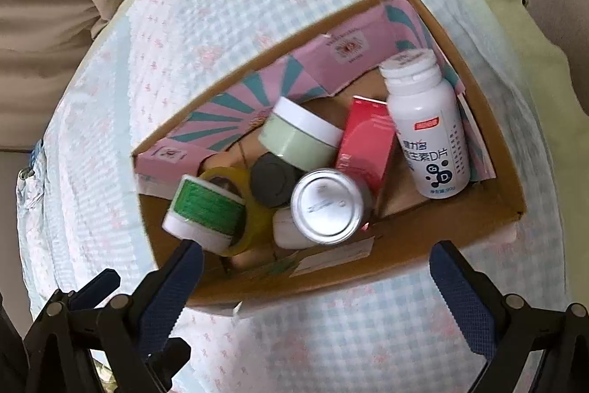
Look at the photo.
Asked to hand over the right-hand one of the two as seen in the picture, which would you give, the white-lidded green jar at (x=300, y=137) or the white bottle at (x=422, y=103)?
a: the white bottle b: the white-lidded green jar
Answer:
a
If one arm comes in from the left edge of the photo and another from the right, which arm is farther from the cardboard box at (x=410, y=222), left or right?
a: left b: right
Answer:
a
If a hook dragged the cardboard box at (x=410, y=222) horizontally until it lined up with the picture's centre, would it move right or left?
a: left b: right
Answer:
a
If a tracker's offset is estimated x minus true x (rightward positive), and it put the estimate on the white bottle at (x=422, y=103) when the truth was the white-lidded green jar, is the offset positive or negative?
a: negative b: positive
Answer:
b
